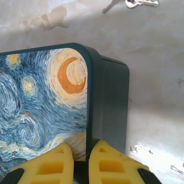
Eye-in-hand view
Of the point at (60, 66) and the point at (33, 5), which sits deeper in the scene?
point at (33, 5)

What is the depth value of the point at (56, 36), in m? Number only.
0.187

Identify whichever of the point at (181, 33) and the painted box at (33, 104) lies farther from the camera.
point at (181, 33)

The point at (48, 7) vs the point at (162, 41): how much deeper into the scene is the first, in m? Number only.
0.050

